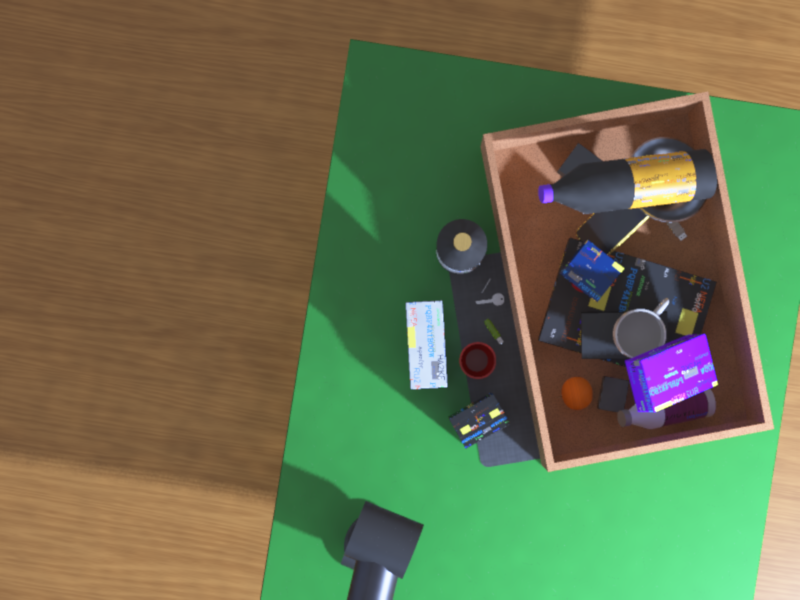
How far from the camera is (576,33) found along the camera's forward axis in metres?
4.730

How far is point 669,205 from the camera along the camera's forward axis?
12.861 feet

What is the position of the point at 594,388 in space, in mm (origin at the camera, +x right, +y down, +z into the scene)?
(359, 163, 4029)

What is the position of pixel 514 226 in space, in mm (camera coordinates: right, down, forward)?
(212, -136, 4039)

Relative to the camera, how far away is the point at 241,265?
472.7 cm

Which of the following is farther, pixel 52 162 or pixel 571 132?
pixel 52 162

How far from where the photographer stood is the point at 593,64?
472.8 cm

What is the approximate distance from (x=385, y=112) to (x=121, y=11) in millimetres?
945

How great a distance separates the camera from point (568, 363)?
403.1 centimetres

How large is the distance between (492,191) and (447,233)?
0.539ft

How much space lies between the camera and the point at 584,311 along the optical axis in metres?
3.979

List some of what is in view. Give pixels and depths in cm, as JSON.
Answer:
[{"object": "bottle", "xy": [461, 246], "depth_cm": 372.9}, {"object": "cup", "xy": [477, 360], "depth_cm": 403.0}]

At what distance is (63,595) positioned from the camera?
15.466 ft

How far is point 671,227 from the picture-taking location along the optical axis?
4.027 m

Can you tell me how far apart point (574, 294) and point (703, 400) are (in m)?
0.302

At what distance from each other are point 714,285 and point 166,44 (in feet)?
4.671
